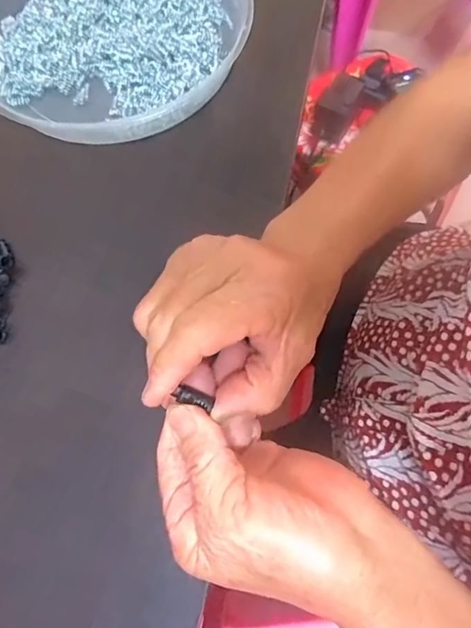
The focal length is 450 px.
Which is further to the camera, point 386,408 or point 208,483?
point 386,408

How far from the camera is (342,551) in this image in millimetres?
183

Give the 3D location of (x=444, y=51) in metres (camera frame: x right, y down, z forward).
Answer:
(0.632, -0.796, 1.301)

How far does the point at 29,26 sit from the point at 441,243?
0.425 metres

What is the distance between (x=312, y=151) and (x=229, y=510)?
63.6 centimetres

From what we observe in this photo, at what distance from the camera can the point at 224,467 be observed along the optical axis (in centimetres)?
19.6

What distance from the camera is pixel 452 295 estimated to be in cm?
31.1

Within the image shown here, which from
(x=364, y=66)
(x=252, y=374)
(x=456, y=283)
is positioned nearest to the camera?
(x=252, y=374)

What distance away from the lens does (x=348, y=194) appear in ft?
0.852

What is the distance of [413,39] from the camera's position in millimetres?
1298

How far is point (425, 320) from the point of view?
1.077 ft

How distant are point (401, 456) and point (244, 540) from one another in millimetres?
178

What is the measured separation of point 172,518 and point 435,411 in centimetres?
17.5

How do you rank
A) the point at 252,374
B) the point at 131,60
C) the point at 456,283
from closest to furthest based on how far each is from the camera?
the point at 252,374 → the point at 456,283 → the point at 131,60

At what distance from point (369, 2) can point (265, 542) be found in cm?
113.5

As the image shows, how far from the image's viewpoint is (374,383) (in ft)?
1.131

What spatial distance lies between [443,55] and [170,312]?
1.485 metres

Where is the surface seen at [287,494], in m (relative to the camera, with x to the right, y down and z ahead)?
(0.022, 0.075, 0.193)

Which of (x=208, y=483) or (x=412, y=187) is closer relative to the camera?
(x=208, y=483)

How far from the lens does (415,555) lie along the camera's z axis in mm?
205

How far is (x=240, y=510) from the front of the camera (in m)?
0.186

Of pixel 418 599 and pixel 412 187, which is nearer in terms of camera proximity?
pixel 418 599

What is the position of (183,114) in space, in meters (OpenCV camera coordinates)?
(-0.041, -0.161, 0.353)
